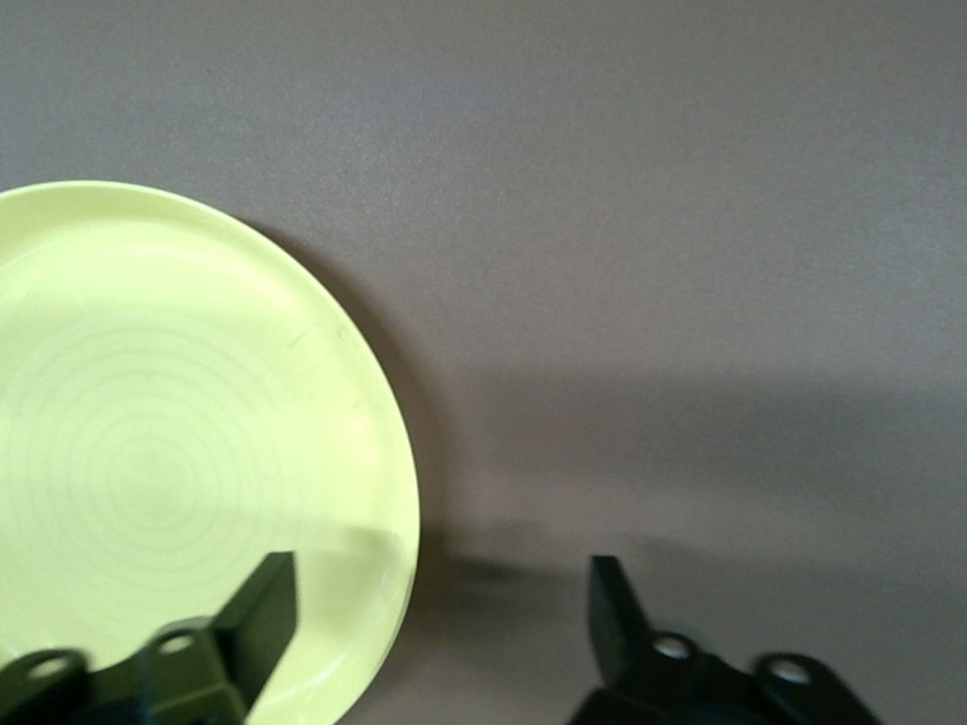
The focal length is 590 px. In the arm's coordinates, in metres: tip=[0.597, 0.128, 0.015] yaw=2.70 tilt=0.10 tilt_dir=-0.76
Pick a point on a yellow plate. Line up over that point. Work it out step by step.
Yellow plate: at (200, 414)
Going straight down, the gripper lands at: (457, 552)
Error right in the image: about -0.079 m
Error up in the image: about 0.043 m
Image right, in the arm's axes = (cos(yaw), sin(yaw)) = (cos(2.70), sin(2.70)) = (-0.904, 0.427)
Image up, in the arm's axes = (-sin(yaw), cos(yaw)) = (-0.427, -0.904)
Move = error right * image right + error up * image up = -0.079 * (-0.904, 0.427) + 0.043 * (-0.427, -0.904) = (0.053, -0.073) m
New position = tip + move = (0.597, 0.128) + (0.053, -0.073) = (0.650, 0.055) m
Distance to move = sqrt(0.053^2 + (-0.073)^2) = 0.090 m
Lined up already (within 0.02 m)? 0.090 >= 0.02, so no
